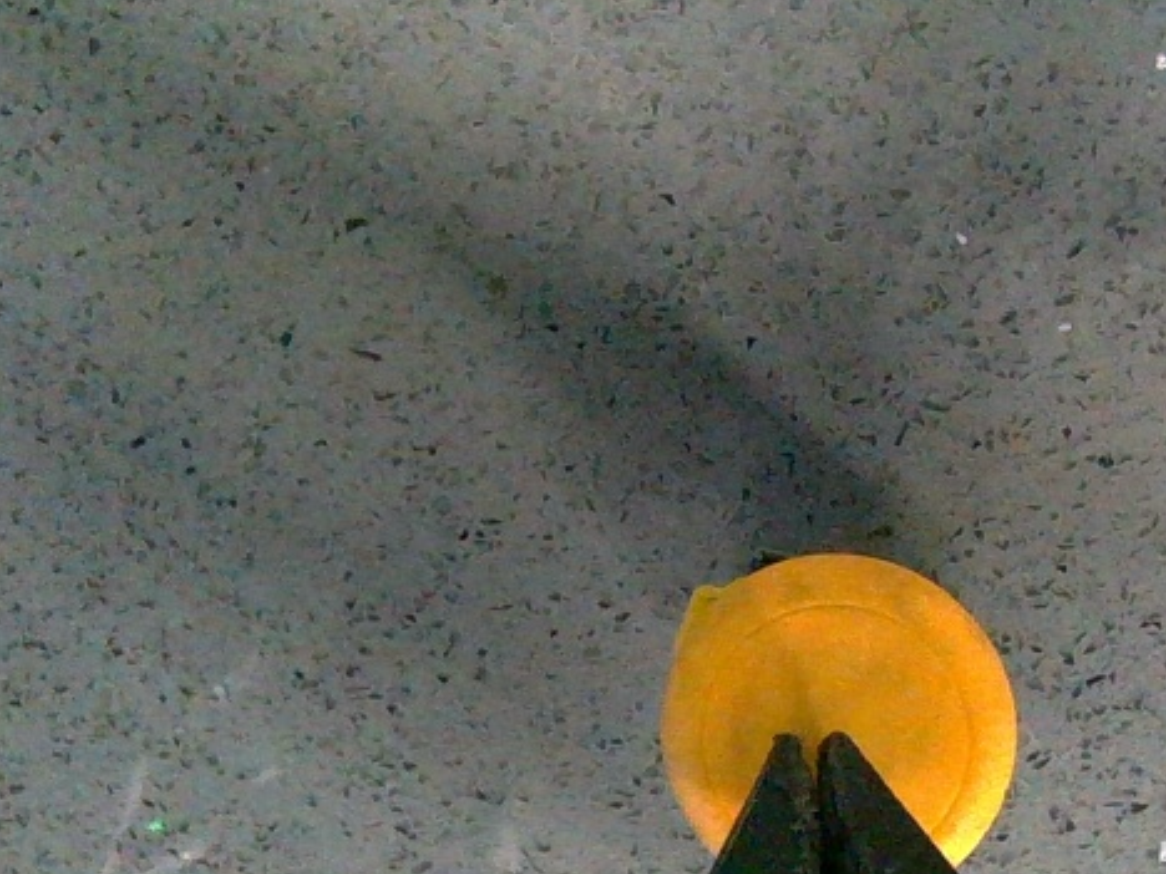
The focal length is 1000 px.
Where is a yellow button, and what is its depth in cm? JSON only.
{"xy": [813, 648], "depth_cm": 10.0}
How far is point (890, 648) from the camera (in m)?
0.10
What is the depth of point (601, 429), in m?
0.17
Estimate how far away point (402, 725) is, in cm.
17.6
